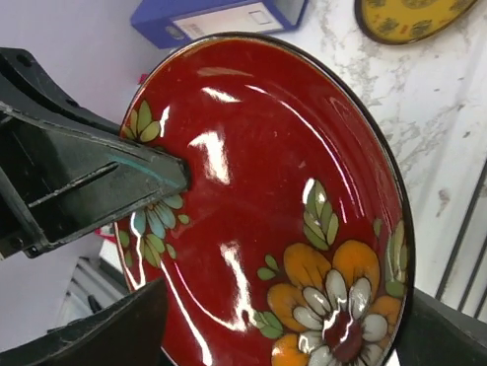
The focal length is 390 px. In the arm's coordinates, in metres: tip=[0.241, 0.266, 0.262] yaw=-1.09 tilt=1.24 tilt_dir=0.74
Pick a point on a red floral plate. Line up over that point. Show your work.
Red floral plate: pixel (282, 255)
Going straight down, the gripper lands at: (297, 293)
Gap right in the image ≈ -0.003 m
Gap up in the image ≈ 0.015 m
Image right, in the arm's axes = (cos(yaw), sin(yaw)) = (cos(-1.09), sin(-1.09)) = (0.462, -0.887)
Image up, in the arm's axes = (-sin(yaw), cos(yaw)) = (0.887, 0.462)
Move = gap right × image right + gap up × image up = -0.003 × (0.462, -0.887) + 0.015 × (0.887, 0.462) = (0.012, 0.010) m
New position = tip + move = (0.241, 0.266) + (0.012, 0.010) = (0.253, 0.276) m
Distance to move = √(0.012² + 0.010²) = 0.016 m
Already lined up (within 0.02 m)? 0.016 < 0.02, so yes
